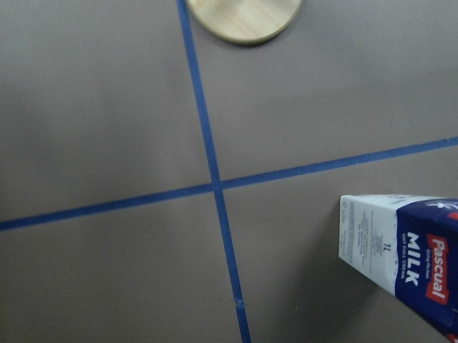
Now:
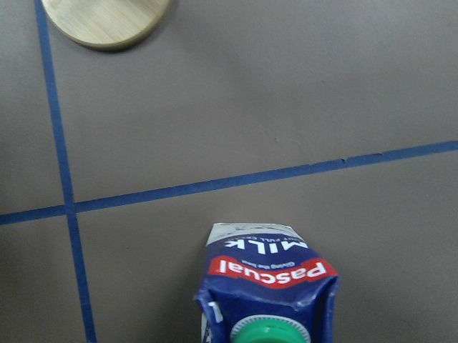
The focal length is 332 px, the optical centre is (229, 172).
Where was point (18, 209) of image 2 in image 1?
[170, 189]
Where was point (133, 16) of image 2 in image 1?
[273, 14]
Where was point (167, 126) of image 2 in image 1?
[300, 112]
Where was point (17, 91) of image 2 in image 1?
[165, 83]
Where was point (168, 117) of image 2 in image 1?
[301, 105]
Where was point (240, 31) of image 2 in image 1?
[362, 28]
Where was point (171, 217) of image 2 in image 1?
[304, 191]
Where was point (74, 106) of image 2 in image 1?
[217, 96]
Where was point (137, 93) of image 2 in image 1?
[274, 84]
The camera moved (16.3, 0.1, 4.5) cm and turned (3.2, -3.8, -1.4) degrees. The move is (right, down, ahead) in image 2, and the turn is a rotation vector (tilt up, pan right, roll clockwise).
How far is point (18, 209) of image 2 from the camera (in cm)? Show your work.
In image 1: (170, 189)
Lens distortion: small
Without the rotation = (170, 189) rotated by (-3.2, 3.8, 1.4) degrees = (192, 206)
Parallax in x = 192 − 18 = 174 px
Pixels from centre = 192 − 229 = -37 px
Depth = (focal length × move right − pixels from centre × move ahead) ÷ parallax = (332 × 16.3 − (-37) × 4.5) ÷ 174 = (5411.6 − (-166.5)) ÷ 174 = 5578.1 ÷ 174 = 32.1 cm
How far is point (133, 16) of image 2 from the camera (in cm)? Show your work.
In image 1: (273, 14)
Lens distortion: small
Without the rotation = (273, 14) rotated by (-3.2, 3.8, 1.4) degrees = (298, 36)
Parallax in x = 298 − 133 = 165 px
Pixels from centre = 298 − 229 = 69 px
Depth = (focal length × move right − pixels from centre × move ahead) ÷ parallax = (332 × 16.3 − 69 × 4.5) ÷ 165 = (5411.6 − 310.5) ÷ 165 = 5101.1 ÷ 165 = 30.9 cm
